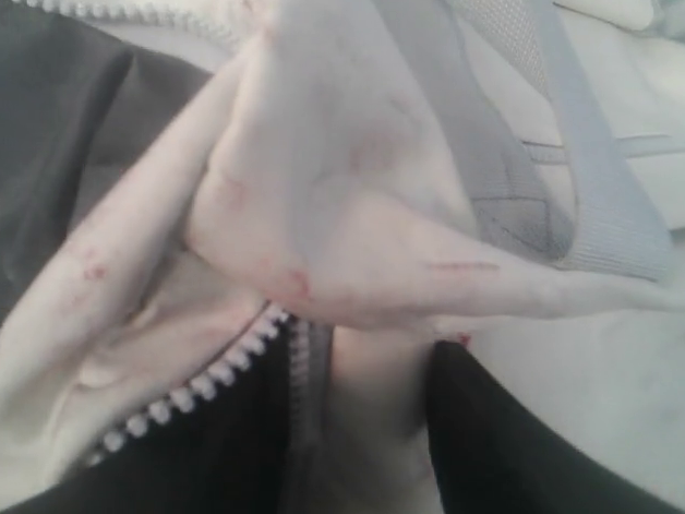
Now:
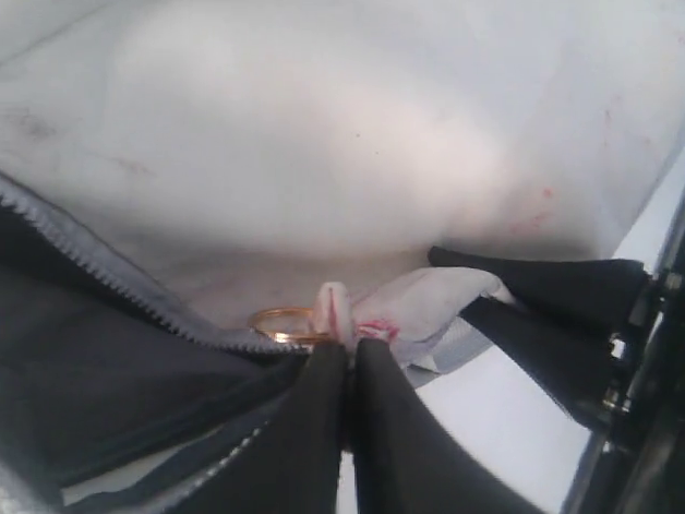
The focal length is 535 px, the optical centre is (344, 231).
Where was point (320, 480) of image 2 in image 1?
on the gripper
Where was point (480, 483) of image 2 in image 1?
on the gripper
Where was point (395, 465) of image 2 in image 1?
on the gripper
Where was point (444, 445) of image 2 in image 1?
on the gripper
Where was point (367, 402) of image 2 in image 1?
on the gripper
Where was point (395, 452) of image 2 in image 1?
on the gripper
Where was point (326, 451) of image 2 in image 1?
on the gripper
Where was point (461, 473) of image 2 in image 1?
on the gripper
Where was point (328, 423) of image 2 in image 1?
on the gripper
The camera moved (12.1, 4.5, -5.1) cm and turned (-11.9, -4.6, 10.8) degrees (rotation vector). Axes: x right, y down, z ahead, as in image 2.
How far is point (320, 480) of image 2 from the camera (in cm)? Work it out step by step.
Match in image 1: it moves with the camera, so can't triangulate
Depth by eye ≈ 6.8 cm
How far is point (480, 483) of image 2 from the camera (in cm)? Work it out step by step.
Match in image 1: it moves with the camera, so can't triangulate
Depth by eye ≈ 6.7 cm
